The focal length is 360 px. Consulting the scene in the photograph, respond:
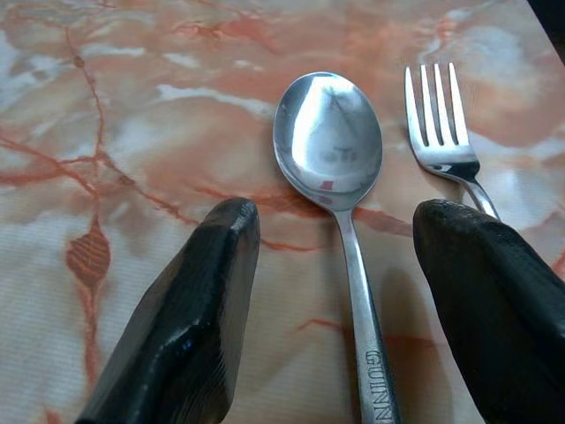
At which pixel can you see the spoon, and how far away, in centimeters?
(330, 141), 12.7 centimeters

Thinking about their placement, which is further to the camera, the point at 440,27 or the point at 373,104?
the point at 440,27

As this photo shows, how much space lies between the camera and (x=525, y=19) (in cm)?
21.3

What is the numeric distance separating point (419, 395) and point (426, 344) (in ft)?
0.044

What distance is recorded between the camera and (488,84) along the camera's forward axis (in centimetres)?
17.1

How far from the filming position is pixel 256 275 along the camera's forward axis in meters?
0.111

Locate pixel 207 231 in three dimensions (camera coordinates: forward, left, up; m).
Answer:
(0.078, 0.017, -0.006)

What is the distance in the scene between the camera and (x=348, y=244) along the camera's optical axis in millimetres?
113

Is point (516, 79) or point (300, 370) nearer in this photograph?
point (300, 370)

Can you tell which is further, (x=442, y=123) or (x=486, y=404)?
(x=442, y=123)

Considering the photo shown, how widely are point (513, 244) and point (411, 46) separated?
0.536ft

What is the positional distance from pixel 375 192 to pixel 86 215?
0.106m

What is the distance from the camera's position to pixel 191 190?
13.4cm

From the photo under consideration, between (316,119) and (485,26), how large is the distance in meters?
0.153

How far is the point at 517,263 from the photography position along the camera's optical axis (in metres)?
0.063

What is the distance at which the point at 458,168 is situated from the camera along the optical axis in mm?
133

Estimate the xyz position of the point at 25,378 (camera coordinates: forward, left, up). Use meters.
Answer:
(0.095, 0.069, -0.047)

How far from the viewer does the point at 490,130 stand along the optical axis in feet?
0.493
